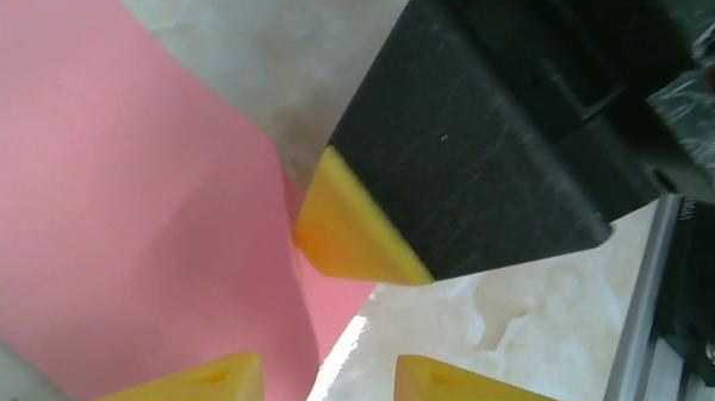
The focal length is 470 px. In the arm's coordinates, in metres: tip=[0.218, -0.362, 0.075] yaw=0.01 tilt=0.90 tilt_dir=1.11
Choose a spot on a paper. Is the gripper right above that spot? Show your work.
Paper: at (123, 249)
Spot straight below the gripper: (232, 369)
Error right in the picture ≈ -0.036 m
Error up in the picture ≈ 0.033 m
Picture right, in the arm's axes = (cos(yaw), sin(yaw)) = (cos(0.01), sin(0.01)) = (1.000, 0.010)
Picture up, in the arm's axes = (-sin(yaw), cos(yaw)) = (-0.010, 1.000)
Move = error right × picture right + error up × picture up = -0.036 × (1.000, 0.010) + 0.033 × (-0.010, 1.000) = (-0.036, 0.033) m
Target = tip + move = (0.218, -0.362) + (-0.036, 0.033) = (0.182, -0.329) m
Length of the move = √((-0.036)² + 0.033²) = 0.049 m
Lined up (within 0.02 m)? 0.049 ≥ 0.02, so no
